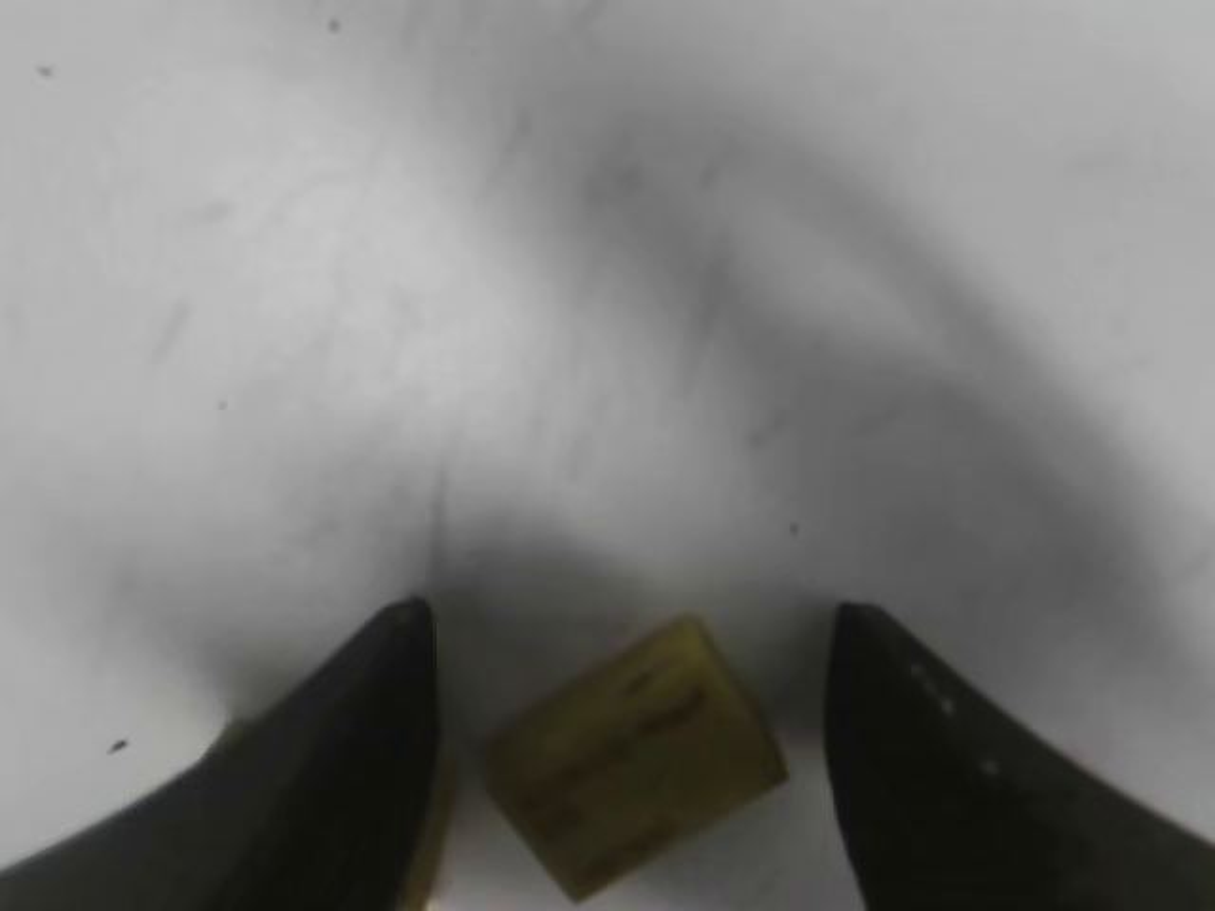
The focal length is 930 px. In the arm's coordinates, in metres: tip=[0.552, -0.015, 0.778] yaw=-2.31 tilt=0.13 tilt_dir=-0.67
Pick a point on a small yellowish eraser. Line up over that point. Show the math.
Small yellowish eraser: at (635, 779)
Spot straight below the gripper: (628, 698)
Offset right in the picture: about 0.001 m
Offset up in the picture: about -0.007 m
Picture right, in the arm's axes = (cos(yaw), sin(yaw)) = (cos(-2.31), sin(-2.31)) = (-0.674, -0.739)
Picture up, in the arm's axes = (-sin(yaw), cos(yaw)) = (0.739, -0.674)
Move = offset right * picture right + offset up * picture up = 0.001 * (-0.674, -0.739) + (-0.007) * (0.739, -0.674) = (-0.006, 0.004) m
Target = tip + move = (0.552, -0.015) + (-0.006, 0.004) = (0.546, -0.011) m
Length of the move = sqrt((-0.006)^2 + 0.004^2) = 0.007 m
Lined up before the move (within 0.02 m)? 0.007 < 0.02, so yes
